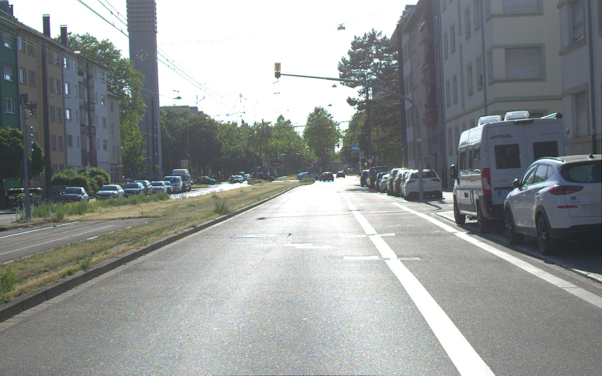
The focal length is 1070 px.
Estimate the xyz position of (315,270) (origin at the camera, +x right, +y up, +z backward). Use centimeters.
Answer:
(25, -133, -1665)

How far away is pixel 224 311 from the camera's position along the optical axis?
11.7m

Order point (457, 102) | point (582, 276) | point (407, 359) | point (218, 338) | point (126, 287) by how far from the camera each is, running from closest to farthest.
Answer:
point (407, 359)
point (218, 338)
point (126, 287)
point (582, 276)
point (457, 102)

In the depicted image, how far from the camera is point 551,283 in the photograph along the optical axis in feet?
48.0

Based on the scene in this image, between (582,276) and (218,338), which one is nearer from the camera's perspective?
(218,338)

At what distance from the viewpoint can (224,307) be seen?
1202 centimetres

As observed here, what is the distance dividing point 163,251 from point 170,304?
8.54 m

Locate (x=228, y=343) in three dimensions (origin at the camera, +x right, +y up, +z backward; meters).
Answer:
(-0.62, -1.41, -9.54)

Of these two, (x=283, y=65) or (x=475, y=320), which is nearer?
(x=475, y=320)

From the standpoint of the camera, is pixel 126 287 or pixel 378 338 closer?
pixel 378 338

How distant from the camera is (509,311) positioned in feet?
38.2

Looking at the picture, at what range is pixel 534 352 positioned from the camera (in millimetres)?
9165

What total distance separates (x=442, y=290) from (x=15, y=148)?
58639 mm

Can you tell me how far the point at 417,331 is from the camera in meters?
10.3

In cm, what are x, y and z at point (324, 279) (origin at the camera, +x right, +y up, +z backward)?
(37, -134, -1525)

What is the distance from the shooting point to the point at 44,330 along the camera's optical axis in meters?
10.3

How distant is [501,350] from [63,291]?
622 cm

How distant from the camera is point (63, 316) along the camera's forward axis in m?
11.2

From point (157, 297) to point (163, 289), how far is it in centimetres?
79

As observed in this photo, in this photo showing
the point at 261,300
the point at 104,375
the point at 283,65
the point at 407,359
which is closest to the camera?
the point at 104,375

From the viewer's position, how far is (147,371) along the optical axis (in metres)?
8.32

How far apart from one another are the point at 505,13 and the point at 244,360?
4462 centimetres

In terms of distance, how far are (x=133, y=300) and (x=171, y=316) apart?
5.01 feet
